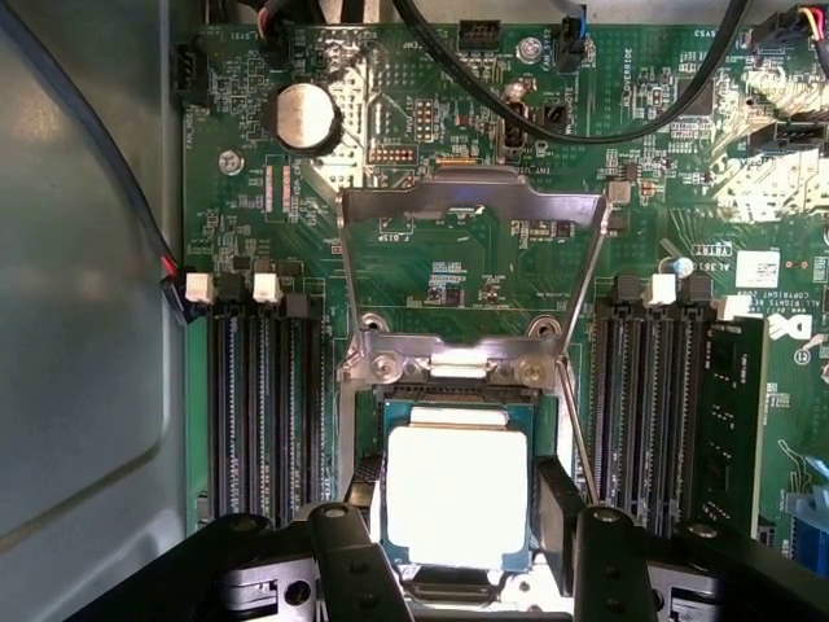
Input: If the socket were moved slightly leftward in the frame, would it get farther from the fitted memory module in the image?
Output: Yes
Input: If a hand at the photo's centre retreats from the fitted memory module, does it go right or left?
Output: Left
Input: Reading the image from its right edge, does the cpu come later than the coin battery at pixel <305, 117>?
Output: No
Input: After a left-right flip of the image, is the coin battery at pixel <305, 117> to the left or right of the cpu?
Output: Right
